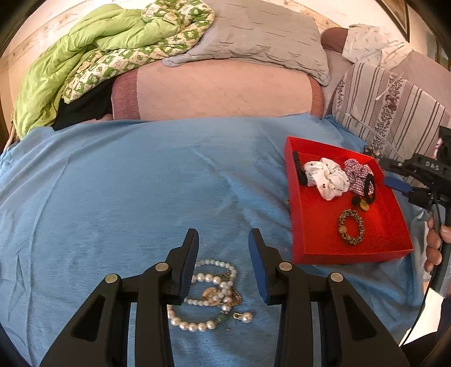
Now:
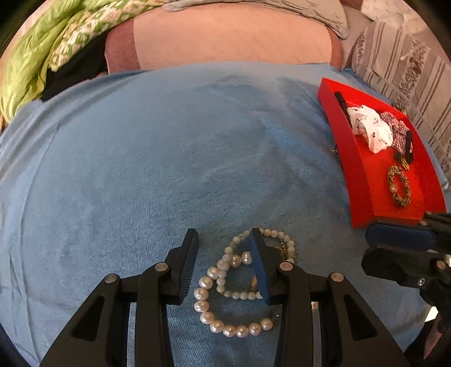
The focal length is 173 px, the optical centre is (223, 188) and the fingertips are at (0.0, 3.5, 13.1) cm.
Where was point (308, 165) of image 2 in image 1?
[259, 216]
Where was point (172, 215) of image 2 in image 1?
[154, 246]
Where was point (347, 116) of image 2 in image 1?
[300, 172]
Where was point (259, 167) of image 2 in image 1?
[218, 217]
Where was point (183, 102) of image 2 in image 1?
[170, 160]
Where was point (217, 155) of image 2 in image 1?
[189, 207]
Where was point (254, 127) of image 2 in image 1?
[221, 185]
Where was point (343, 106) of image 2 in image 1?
[297, 164]
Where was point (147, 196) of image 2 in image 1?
[137, 231]
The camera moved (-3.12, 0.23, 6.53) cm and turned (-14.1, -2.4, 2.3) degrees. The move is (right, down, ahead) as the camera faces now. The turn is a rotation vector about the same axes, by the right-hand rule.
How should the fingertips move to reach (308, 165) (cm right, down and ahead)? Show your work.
In image 1: (259, 216)
Lens distortion: too large to triangulate
Depth ≈ 17.0 cm
Right of the camera ≈ 9.2 cm
Down from the camera ≈ -2.4 cm
From the fingertips = (right, down, depth) - fingertips = (9.2, -2.4, 17.0) - (0.0, 3.5, 13.1) = (9.2, -5.9, 3.9) cm
Between the fingers? no
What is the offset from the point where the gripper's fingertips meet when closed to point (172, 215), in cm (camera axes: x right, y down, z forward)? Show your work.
In image 1: (154, 246)
Lens distortion: too large to triangulate
Depth ≈ 13.5 cm
Right of the camera ≈ -4.1 cm
Down from the camera ≈ 2.2 cm
From the fingertips = (right, down, depth) - fingertips = (-4.1, 2.2, 13.5) - (0.0, 3.5, 13.1) = (-4.1, -1.3, 0.4) cm
Between the fingers? maybe
